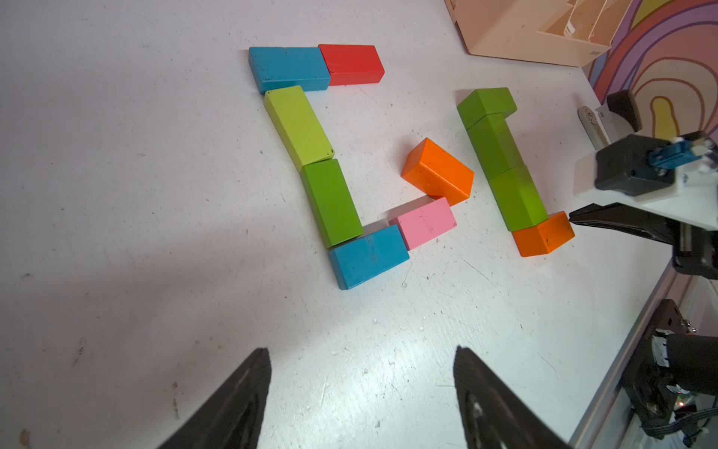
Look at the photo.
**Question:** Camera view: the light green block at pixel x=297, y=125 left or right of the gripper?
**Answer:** Left.

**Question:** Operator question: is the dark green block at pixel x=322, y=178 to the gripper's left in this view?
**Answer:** Yes.

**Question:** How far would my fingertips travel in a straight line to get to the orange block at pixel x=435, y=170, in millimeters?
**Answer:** 168 mm.

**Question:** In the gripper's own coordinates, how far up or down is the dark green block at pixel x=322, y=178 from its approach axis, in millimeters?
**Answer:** 29 mm up.

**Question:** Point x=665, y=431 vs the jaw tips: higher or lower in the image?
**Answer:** Lower.

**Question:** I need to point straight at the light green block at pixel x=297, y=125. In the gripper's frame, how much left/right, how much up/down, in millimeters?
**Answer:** 48 mm left; 62 mm up.

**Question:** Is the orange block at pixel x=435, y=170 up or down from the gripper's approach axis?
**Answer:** Up.

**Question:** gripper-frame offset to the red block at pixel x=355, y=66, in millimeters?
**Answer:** 4 mm left; 102 mm up; 204 mm forward.

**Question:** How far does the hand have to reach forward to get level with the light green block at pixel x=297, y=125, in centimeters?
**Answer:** 14.1 cm.

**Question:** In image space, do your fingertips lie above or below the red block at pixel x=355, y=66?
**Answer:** Below.

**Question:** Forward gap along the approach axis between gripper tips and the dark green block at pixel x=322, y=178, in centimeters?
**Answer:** 12.1 cm.

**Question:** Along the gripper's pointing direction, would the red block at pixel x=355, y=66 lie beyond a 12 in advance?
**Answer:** No.

